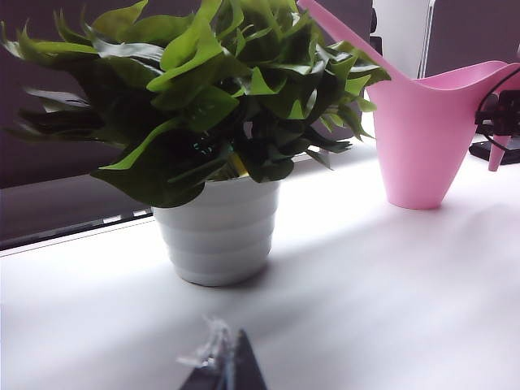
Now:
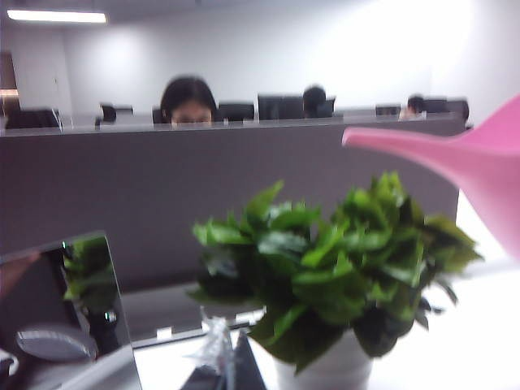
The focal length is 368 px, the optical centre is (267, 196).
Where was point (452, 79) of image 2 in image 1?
out of view
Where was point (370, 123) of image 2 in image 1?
out of view
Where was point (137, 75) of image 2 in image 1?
out of view
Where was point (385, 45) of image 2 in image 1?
out of view
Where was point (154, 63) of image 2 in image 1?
out of view
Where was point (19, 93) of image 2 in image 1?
out of view
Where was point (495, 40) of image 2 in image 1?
out of view
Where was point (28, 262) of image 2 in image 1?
out of view
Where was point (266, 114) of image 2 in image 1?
hidden
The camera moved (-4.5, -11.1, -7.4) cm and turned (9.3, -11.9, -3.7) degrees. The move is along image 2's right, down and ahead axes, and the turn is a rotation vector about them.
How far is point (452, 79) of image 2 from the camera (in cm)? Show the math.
Match in image 1: out of view, so can't triangulate
Estimated depth ≈ 465.0 cm
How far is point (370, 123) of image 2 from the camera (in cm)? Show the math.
Match in image 1: out of view, so can't triangulate
Estimated depth ≈ 76.7 cm
